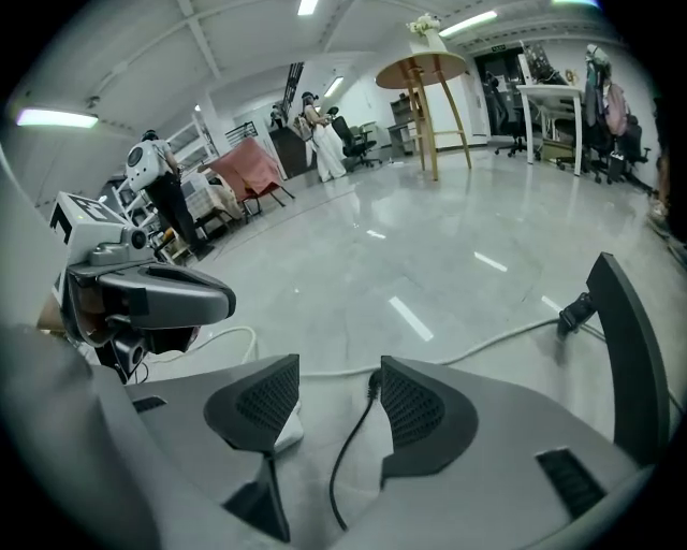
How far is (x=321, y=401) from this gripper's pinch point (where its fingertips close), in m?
0.14

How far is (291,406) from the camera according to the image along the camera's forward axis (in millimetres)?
91

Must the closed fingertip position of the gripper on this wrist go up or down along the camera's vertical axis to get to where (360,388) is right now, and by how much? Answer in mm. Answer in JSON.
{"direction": "down", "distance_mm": 92}

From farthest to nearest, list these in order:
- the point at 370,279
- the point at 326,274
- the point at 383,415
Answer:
the point at 326,274
the point at 370,279
the point at 383,415

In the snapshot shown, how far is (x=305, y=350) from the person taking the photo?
25.4 centimetres

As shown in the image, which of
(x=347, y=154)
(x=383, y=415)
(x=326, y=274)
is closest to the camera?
(x=383, y=415)

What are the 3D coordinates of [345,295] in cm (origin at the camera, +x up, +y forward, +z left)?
(-4.1, 32.6, -1.2)

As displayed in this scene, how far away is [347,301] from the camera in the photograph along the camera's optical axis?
12.30 inches

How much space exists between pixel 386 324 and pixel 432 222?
375mm

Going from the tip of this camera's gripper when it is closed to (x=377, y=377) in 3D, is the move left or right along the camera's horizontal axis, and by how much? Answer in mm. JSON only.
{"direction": "right", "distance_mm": 55}

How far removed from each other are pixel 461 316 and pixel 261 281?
0.52 m

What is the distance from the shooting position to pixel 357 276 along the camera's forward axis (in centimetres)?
36.0

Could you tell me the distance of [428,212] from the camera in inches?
19.99

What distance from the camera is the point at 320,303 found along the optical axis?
13.08 inches

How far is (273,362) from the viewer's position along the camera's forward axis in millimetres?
89

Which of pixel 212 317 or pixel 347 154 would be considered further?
pixel 347 154

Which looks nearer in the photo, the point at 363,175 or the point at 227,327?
the point at 227,327

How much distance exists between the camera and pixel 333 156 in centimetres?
258.5

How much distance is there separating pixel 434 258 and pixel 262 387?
36.9 cm

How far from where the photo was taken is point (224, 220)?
6.812ft

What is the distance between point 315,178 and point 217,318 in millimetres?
3488

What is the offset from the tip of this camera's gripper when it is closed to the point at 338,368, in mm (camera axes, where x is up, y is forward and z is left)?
(-80, 107, -7)

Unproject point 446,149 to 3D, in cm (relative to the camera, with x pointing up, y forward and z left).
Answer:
(261.9, 251.1, -222.6)

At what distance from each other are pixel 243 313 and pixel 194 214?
1.90 metres

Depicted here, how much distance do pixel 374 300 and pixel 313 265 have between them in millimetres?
229

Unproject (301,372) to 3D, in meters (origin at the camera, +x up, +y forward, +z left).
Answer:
(-0.148, 0.225, 0.058)

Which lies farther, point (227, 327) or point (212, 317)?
point (227, 327)
